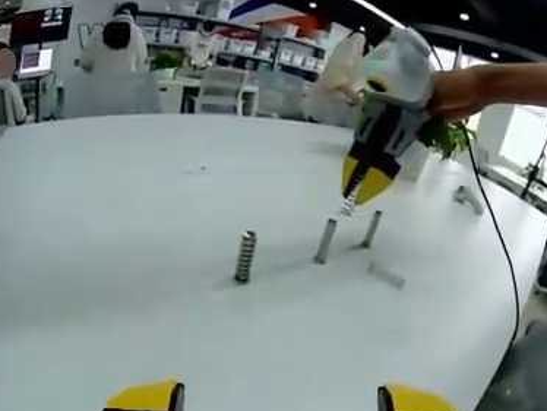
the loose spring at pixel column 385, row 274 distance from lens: 15.1 in
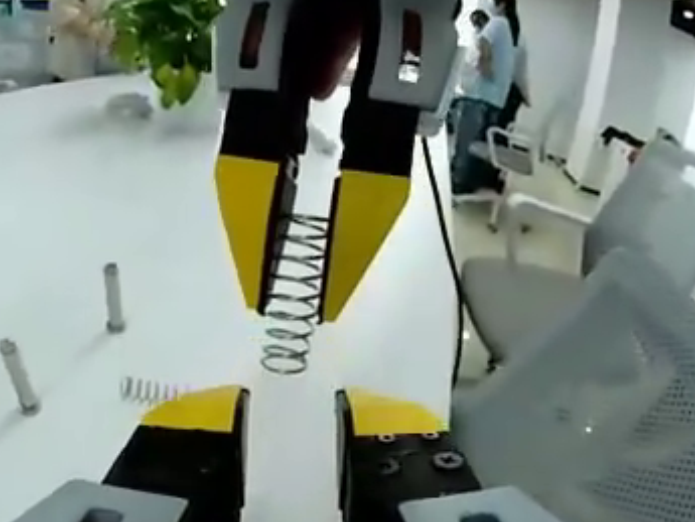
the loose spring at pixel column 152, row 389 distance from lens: 10.1 in
